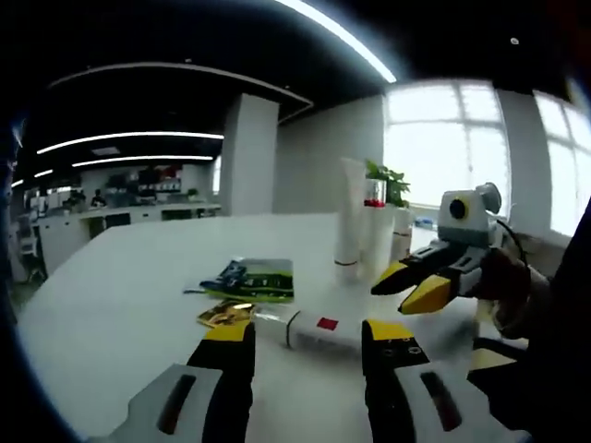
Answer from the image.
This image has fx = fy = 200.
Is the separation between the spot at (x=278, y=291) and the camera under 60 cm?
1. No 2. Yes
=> 2. Yes
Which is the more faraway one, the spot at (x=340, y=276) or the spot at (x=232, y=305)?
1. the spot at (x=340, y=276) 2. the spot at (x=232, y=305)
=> 1. the spot at (x=340, y=276)
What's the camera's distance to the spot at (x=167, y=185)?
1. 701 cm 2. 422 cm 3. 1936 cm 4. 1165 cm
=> 2. 422 cm
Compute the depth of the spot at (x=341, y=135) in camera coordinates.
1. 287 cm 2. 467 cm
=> 1. 287 cm
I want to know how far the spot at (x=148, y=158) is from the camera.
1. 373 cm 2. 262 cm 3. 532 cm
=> 1. 373 cm
